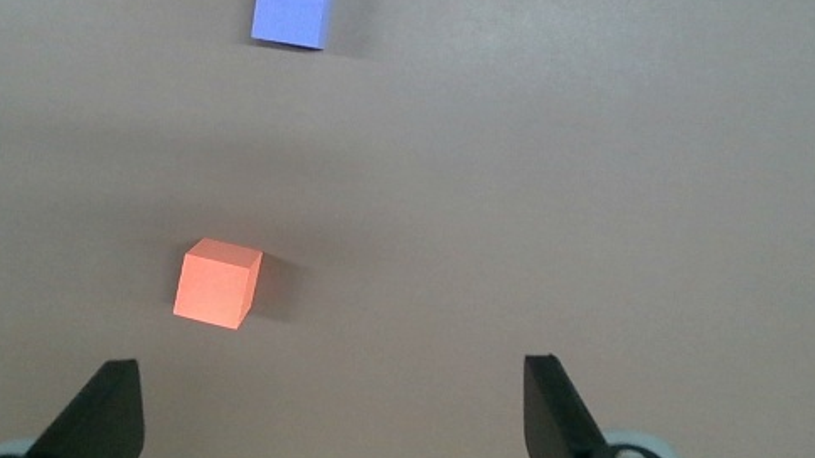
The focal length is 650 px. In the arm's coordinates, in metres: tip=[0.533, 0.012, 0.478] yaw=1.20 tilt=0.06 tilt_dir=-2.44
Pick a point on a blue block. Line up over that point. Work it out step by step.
Blue block: at (292, 15)
Going straight down, the gripper lands at: (387, 151)
Gap right in the image ≈ -0.079 m
Gap up in the image ≈ 0.127 m
Image right, in the arm's axes = (cos(yaw), sin(yaw)) = (cos(1.20), sin(1.20)) = (0.362, 0.932)
Image up, in the arm's axes = (-sin(yaw), cos(yaw)) = (-0.932, 0.362)
Move = gap right · image right + gap up · image up = -0.079 · (0.362, 0.932) + 0.127 · (-0.932, 0.362) = (-0.147, -0.028) m
Target = tip + move = (0.533, 0.012) + (-0.147, -0.028) = (0.386, -0.016) m
Distance to move = √((-0.147)² + (-0.028)²) = 0.150 m
Lined up already (within 0.02 m)? 0.150 ≥ 0.02, so no
